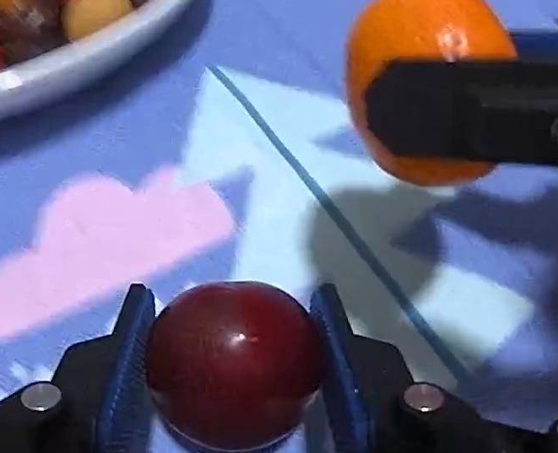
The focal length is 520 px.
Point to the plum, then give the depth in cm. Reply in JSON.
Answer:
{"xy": [235, 364], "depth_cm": 10.6}

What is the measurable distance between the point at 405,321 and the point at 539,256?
6.2cm

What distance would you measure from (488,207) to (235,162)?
0.322 ft

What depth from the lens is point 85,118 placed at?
7.71 inches

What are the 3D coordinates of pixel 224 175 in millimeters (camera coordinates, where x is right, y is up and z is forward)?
(-19, 18, 186)

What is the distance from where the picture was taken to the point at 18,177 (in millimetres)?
175

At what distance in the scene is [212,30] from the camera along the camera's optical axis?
24.2cm

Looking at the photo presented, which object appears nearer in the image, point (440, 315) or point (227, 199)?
point (440, 315)

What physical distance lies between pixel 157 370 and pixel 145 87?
139mm

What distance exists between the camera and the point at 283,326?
4.39 inches

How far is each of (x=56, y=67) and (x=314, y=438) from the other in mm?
144

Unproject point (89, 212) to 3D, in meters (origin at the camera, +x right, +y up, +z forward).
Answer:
(-0.065, 0.004, 0.170)

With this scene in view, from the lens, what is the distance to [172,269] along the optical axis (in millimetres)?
161

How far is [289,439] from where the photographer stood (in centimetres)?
13.4

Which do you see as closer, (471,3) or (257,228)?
(471,3)

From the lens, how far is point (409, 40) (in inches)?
3.75

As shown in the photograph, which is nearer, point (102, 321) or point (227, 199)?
point (102, 321)

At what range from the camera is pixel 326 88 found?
0.729ft
